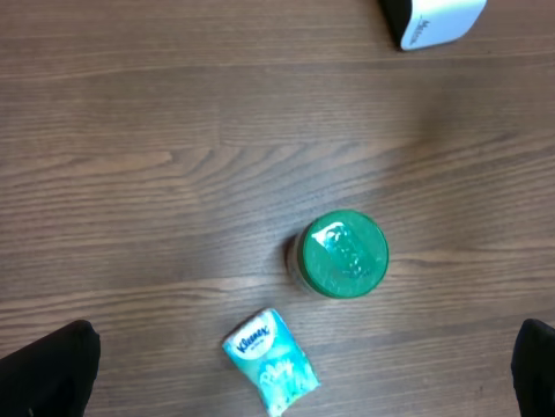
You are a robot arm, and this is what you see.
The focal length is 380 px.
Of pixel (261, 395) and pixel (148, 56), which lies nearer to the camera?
pixel (261, 395)
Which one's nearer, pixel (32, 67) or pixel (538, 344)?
pixel (538, 344)
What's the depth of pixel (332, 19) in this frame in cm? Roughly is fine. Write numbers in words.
forty-one centimetres
